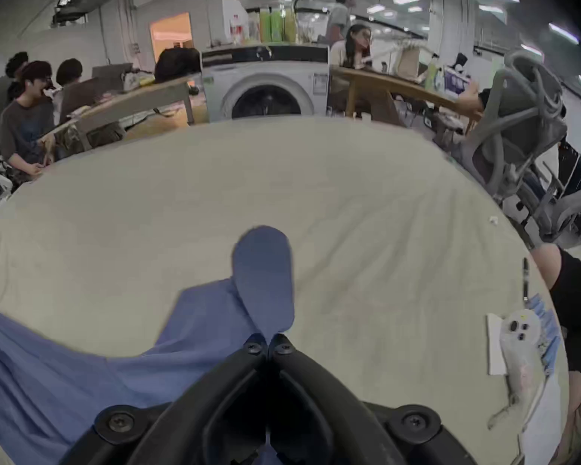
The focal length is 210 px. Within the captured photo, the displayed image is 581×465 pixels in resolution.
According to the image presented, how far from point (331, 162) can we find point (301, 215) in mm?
182

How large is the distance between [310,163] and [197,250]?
277 mm

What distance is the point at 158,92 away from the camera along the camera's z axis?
2.238ft

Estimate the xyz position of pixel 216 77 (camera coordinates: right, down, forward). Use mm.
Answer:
(-315, -717, 763)

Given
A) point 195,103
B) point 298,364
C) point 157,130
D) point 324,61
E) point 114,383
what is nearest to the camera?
point 298,364

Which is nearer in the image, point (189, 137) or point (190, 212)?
point (190, 212)

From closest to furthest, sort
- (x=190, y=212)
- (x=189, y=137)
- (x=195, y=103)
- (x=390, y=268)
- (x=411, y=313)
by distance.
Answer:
(x=411, y=313)
(x=390, y=268)
(x=190, y=212)
(x=189, y=137)
(x=195, y=103)

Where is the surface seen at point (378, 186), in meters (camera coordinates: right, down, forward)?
(0.163, -0.085, 0.367)

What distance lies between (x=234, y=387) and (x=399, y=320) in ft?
0.642

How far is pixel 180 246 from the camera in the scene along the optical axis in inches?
9.82

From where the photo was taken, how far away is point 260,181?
0.356 meters

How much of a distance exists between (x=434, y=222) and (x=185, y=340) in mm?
387

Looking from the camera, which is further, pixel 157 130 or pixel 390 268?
pixel 157 130

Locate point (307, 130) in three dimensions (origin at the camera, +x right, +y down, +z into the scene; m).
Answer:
(0.054, -0.287, 0.561)

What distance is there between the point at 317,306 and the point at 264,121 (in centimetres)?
61.7

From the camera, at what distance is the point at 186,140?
52.4 centimetres

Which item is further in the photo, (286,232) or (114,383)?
(286,232)

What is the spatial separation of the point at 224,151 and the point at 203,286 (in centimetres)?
35.2

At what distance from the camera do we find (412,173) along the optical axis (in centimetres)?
42.2

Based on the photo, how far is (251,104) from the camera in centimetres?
90.9

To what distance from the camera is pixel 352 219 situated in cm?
29.8

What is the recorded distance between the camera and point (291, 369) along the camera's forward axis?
2.88 inches

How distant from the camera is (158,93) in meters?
0.691
